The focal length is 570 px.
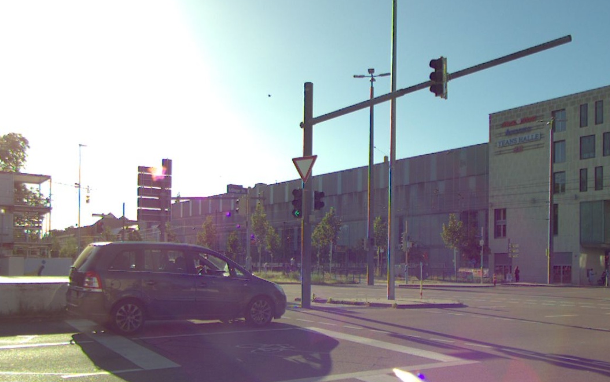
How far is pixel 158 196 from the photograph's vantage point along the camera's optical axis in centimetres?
3256

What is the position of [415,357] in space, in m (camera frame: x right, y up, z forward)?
(1.58, -2.30, 8.07)

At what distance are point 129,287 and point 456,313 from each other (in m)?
8.39

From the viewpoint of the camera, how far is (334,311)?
13.7m

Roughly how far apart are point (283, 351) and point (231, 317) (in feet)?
12.3

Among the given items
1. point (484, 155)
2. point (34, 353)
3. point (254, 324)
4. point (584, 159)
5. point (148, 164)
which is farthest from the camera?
point (484, 155)

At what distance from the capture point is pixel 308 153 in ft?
53.8

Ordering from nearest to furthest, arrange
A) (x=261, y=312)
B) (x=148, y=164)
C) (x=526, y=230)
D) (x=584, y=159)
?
(x=261, y=312), (x=148, y=164), (x=584, y=159), (x=526, y=230)

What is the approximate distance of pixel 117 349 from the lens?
799 cm

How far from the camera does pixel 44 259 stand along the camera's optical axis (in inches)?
363

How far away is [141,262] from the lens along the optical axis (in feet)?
33.4

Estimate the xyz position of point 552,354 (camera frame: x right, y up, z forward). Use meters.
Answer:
(3.75, -2.38, 8.62)

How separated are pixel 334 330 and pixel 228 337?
7.45ft

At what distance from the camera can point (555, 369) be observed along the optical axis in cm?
753

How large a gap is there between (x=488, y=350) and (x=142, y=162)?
26989 mm

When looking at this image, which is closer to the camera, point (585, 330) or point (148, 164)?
point (585, 330)

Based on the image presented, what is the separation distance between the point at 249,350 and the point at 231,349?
28 cm

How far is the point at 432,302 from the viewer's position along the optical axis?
57.7ft

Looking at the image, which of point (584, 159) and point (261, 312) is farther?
point (584, 159)

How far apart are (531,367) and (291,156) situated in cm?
1021

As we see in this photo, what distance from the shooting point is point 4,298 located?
11349mm

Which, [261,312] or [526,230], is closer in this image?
[261,312]

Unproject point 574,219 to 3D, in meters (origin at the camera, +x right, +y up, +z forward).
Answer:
(30.54, -3.21, 66.34)
